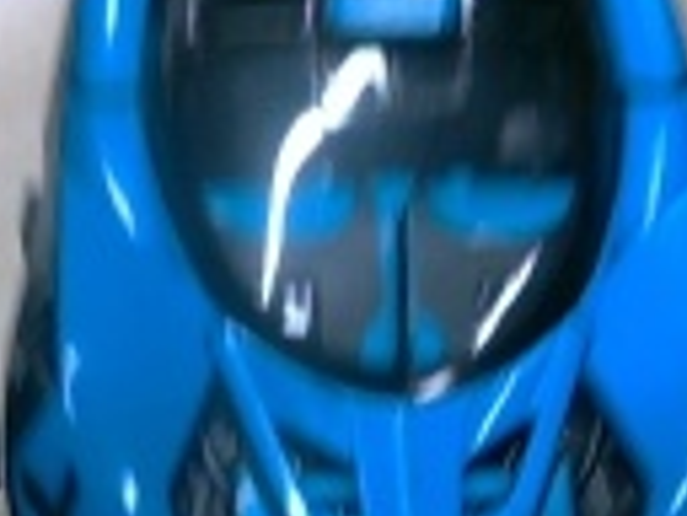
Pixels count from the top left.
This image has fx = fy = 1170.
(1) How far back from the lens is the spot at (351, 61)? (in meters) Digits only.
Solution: 0.111
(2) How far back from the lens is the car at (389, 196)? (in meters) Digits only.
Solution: 0.107
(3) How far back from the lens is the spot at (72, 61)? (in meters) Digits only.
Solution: 0.114
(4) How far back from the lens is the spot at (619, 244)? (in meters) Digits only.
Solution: 0.107
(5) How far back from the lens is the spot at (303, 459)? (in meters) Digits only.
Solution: 0.097
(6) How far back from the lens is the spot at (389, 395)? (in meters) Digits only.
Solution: 0.099
